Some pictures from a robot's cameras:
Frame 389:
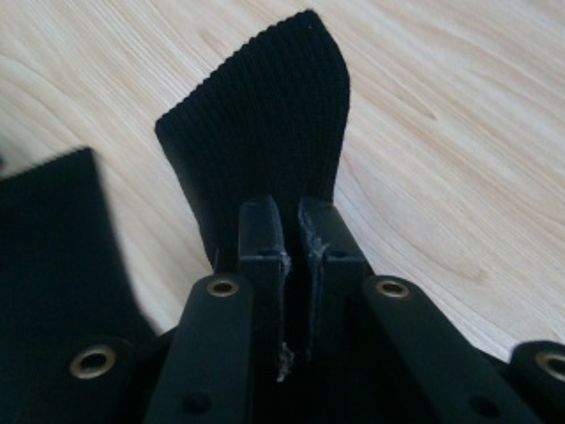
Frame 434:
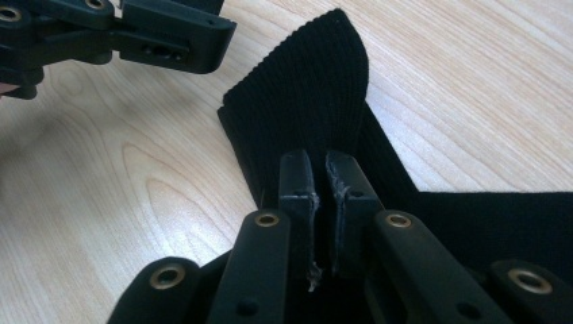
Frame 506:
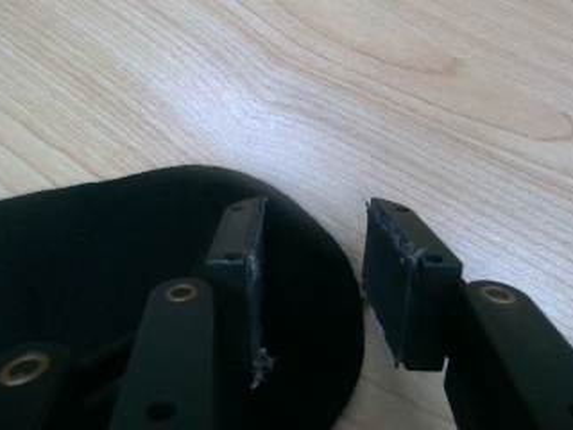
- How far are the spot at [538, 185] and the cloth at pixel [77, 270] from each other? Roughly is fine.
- 5 inches
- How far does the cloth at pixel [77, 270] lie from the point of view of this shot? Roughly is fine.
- 4 inches
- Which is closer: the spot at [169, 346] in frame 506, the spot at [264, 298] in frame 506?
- the spot at [169, 346] in frame 506
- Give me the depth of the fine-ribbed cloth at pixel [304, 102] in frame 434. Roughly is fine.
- 4 inches
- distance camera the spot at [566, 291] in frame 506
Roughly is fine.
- 4 inches
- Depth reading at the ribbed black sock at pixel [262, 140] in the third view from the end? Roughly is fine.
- 4 inches
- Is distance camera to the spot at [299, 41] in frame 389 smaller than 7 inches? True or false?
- true
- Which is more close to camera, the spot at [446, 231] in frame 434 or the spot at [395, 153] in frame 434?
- the spot at [446, 231] in frame 434
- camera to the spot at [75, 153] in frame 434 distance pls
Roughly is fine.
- 7 inches
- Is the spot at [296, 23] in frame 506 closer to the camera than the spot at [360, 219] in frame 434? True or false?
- false
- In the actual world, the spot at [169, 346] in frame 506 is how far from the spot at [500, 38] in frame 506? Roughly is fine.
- 6 inches
